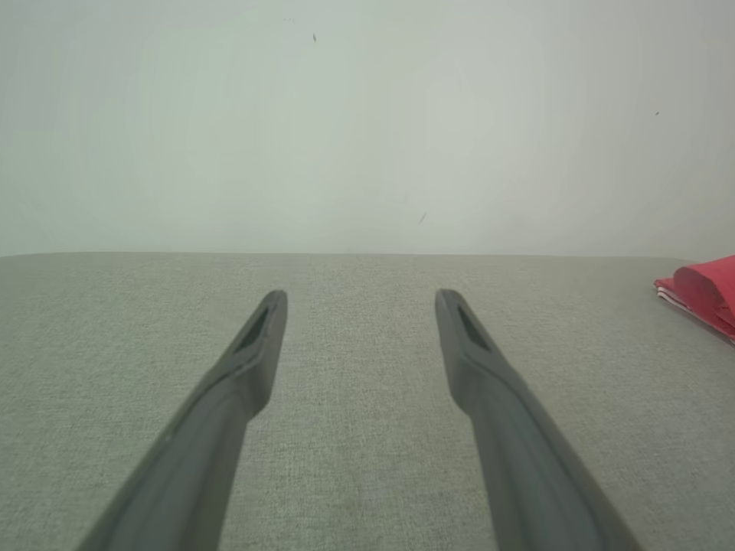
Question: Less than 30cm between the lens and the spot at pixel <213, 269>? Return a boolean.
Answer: False

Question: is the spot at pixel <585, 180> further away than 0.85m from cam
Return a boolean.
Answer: False

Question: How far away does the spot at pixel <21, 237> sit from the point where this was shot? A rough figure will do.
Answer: 54cm.

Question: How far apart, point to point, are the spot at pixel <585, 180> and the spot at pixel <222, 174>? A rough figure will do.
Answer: Looks like 61cm.

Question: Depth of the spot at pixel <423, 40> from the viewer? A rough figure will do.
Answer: The spot at pixel <423, 40> sits about 52cm away.

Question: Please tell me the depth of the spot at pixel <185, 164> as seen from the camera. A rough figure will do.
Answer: 54cm from the camera.

